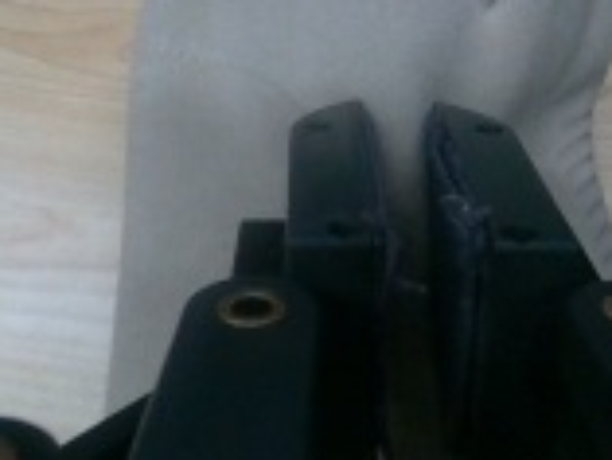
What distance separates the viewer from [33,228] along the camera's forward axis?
8.09 inches

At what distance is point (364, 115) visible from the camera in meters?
0.112

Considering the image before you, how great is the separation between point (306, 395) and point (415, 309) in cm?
3.7

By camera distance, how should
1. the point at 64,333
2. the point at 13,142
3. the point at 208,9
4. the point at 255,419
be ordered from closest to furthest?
the point at 255,419
the point at 208,9
the point at 64,333
the point at 13,142

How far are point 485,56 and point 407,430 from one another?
0.222 ft

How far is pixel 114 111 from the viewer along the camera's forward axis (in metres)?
0.222

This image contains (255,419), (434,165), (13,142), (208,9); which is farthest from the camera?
(13,142)

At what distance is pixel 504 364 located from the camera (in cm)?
7.9

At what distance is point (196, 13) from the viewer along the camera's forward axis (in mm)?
148

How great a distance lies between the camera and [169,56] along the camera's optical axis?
143 mm

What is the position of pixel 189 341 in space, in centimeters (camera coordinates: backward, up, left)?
(-6.8, -0.9, 0.9)

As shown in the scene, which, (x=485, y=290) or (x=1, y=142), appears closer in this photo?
(x=485, y=290)

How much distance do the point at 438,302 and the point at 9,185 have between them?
5.92 inches

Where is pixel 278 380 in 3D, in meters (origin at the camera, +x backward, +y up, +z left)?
(-0.064, -0.011, 0.002)

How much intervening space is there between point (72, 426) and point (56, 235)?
4.7 centimetres

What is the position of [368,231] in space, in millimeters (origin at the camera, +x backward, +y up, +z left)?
(-79, 0, -6)

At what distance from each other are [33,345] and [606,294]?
0.146 meters

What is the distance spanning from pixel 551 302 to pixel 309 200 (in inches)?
0.97

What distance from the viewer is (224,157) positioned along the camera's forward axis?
0.126 m

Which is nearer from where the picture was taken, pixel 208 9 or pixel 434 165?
pixel 434 165

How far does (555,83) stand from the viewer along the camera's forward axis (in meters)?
0.139

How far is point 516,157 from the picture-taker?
0.091m
